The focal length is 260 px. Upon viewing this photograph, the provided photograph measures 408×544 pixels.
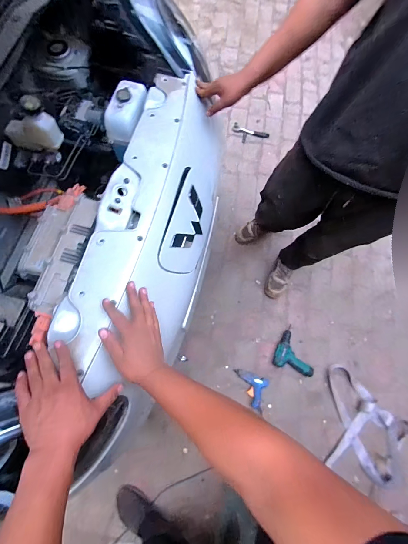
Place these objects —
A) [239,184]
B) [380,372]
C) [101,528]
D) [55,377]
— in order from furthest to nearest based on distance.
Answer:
[239,184] → [380,372] → [101,528] → [55,377]

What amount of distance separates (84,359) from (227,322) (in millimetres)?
915

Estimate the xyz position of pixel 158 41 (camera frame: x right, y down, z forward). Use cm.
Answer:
(-11.9, -61.2, 69.5)

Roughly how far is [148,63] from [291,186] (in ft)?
1.769

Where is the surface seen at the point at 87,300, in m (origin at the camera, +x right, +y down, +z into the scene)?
(-0.238, 0.058, 0.535)

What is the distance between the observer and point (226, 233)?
1.468 meters

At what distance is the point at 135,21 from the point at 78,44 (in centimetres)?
28.3

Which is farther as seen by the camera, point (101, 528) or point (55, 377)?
point (101, 528)

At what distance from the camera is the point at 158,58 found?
0.715m

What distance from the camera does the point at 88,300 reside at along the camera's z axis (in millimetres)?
535

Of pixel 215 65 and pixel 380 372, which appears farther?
pixel 215 65

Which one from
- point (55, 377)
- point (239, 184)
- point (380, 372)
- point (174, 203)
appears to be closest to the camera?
point (55, 377)

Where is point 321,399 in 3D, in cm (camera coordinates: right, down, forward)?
(57.2, 61.8, 127.4)

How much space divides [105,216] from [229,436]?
49.0 cm

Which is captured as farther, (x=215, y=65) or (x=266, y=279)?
(x=215, y=65)

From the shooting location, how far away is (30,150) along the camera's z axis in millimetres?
719

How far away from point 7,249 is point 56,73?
59.7cm

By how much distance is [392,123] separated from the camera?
1.671ft

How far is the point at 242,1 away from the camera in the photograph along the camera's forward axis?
1.990 metres

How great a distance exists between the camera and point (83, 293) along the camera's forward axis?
53.8 centimetres

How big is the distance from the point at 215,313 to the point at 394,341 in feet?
3.212

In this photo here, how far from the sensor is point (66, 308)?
53.5 centimetres

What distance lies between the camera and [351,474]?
120.1cm
